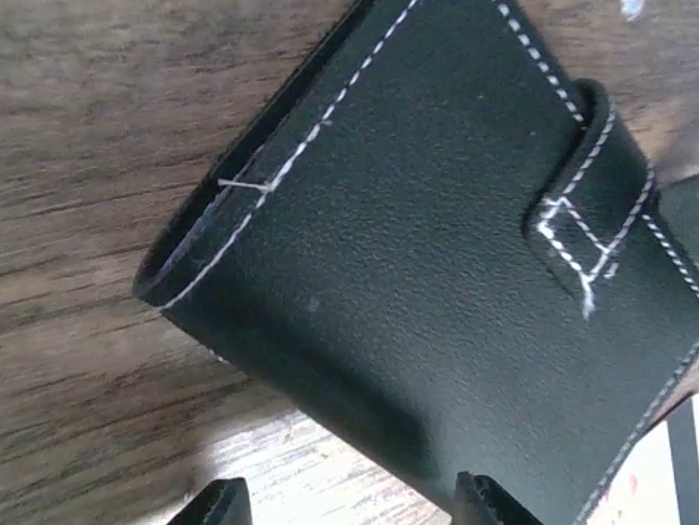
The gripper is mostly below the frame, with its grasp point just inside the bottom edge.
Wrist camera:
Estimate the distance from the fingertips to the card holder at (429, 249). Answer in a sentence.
The gap from the gripper tips to the card holder at (429, 249) is around 44 millimetres.

